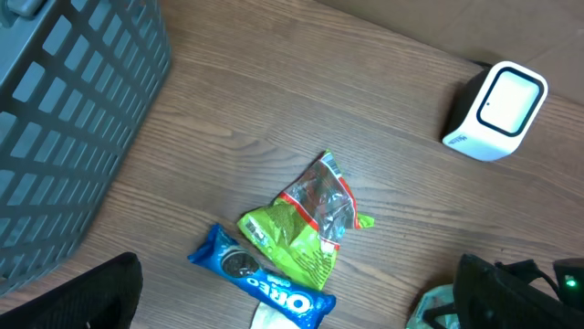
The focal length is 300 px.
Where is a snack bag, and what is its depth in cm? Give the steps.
Location: (295, 228)
Endpoints: (272, 260), (353, 196)
Apparent size = sqrt((353 - 272)**2 + (260 - 196)**2) = 103 px
Real size ~ 13.8 cm
Depth = focal length * real size / apparent size = 300 * 13.8 / 103 = 40.2 cm
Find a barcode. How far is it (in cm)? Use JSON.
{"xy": [327, 159], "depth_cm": 41.5}
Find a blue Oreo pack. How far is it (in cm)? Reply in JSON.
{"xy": [301, 302], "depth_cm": 37.4}
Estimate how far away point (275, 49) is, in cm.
46.4
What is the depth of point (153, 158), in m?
0.417
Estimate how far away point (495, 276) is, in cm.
7.5
